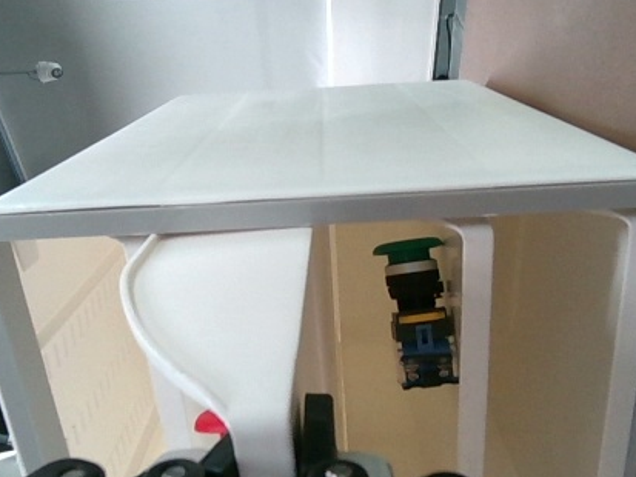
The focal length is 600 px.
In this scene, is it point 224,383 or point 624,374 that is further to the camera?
point 624,374

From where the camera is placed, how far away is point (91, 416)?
322mm

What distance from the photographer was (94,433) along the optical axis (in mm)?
325

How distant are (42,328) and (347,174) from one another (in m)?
0.156

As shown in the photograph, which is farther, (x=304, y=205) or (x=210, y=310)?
(x=304, y=205)

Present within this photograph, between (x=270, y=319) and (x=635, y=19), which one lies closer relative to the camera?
(x=270, y=319)

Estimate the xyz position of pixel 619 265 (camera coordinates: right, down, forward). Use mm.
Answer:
(129, 11, 252)

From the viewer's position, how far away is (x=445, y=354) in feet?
1.012

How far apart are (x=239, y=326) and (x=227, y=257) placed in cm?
5.1

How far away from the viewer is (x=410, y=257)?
0.319 meters

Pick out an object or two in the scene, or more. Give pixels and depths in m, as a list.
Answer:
- green-capped button (415, 310): 0.313 m

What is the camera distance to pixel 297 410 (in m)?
0.143

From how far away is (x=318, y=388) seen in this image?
0.639 ft

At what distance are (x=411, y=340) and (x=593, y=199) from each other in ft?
0.410

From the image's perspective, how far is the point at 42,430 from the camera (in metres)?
0.271

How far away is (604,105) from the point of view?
31.8 centimetres

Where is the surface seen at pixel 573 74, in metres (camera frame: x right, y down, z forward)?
(0.155, -0.099, 0.355)

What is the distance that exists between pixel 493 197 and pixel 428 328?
4.24 inches
